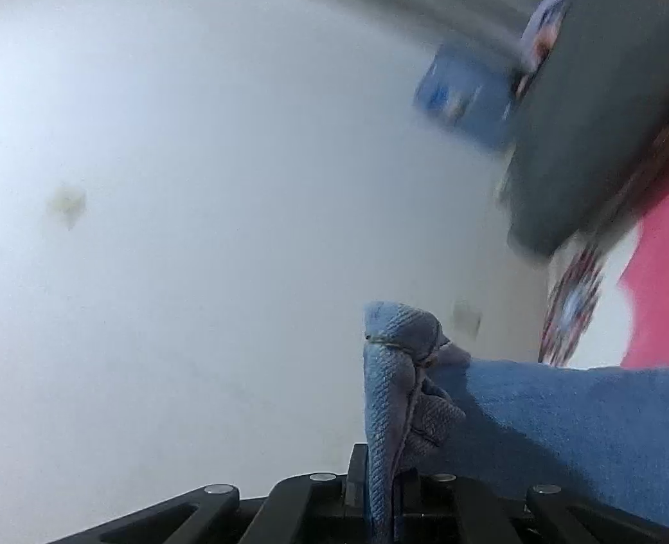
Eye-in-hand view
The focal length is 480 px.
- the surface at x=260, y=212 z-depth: 123.6 cm
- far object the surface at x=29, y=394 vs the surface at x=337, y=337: The surface at x=337, y=337
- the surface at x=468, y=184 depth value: 149.8 cm
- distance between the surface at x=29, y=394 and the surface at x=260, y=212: 72.5 cm
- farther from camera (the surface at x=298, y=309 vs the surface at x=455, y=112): The surface at x=455, y=112
